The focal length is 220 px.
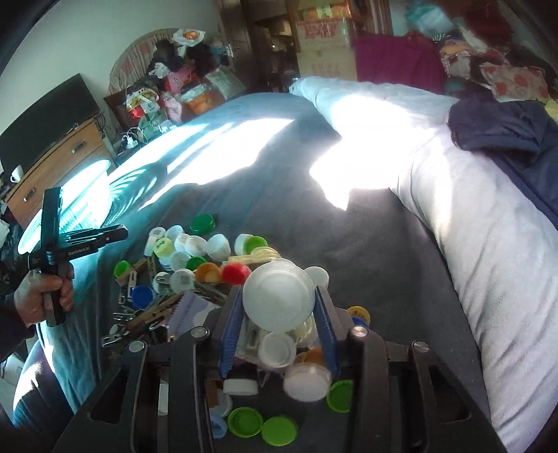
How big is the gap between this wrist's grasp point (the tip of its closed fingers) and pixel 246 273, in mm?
86

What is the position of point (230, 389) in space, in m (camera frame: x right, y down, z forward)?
(-0.040, 0.129, 0.145)

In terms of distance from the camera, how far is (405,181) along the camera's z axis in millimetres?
268

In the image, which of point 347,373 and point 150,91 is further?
point 150,91

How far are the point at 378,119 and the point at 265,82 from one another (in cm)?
296.0

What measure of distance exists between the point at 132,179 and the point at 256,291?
24.90 inches

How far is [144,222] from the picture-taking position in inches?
14.01

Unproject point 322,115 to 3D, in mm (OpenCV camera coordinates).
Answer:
(148, -401, 622)

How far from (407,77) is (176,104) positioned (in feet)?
5.516

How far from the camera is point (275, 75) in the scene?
300.7cm

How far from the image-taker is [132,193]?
462mm

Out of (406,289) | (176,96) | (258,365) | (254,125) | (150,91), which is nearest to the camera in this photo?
(258,365)

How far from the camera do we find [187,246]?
0.267 m

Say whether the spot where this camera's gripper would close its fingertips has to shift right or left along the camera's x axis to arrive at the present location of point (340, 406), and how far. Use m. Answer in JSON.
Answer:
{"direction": "right", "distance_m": 0.051}

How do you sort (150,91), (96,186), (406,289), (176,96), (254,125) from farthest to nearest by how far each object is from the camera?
(176,96) → (150,91) → (254,125) → (96,186) → (406,289)

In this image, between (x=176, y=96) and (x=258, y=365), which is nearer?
(x=258, y=365)

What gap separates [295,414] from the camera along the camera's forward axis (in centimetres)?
13.7

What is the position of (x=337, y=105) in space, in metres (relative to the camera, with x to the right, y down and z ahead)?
(0.152, -0.336, 0.464)

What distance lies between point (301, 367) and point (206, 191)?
0.345 meters

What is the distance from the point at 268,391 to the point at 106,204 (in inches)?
19.69

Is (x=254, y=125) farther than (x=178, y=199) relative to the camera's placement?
Yes

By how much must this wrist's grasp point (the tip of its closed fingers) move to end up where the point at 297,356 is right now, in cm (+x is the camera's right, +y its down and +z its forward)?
(1.5, 6.3, 2.7)

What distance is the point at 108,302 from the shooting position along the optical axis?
22.9cm

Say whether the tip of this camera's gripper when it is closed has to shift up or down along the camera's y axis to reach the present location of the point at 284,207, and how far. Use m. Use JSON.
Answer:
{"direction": "up", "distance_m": 0.079}

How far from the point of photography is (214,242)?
266mm

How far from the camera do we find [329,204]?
0.319 meters

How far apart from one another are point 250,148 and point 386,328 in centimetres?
47.5
